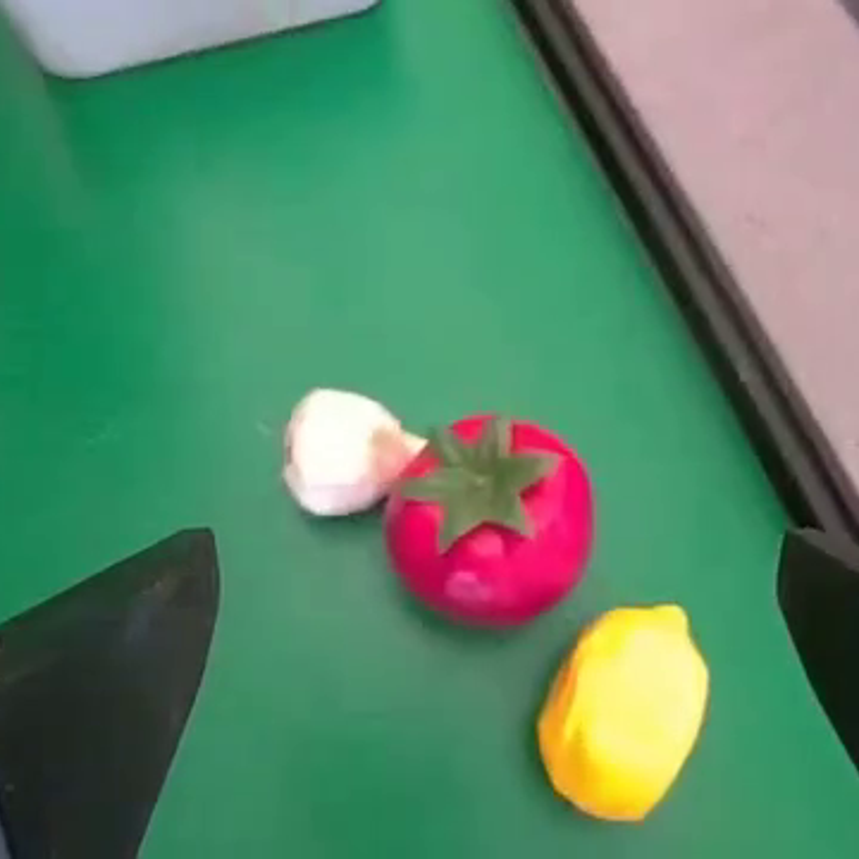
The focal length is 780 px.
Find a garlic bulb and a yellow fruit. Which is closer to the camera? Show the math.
Garlic bulb: at (342, 454), depth ≈ 26.3 cm
Yellow fruit: at (621, 712), depth ≈ 23.2 cm
Compare the depths: 23.2 < 26.3
Answer: yellow fruit
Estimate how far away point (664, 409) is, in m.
0.315
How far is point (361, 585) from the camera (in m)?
0.287
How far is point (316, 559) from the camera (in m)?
0.291
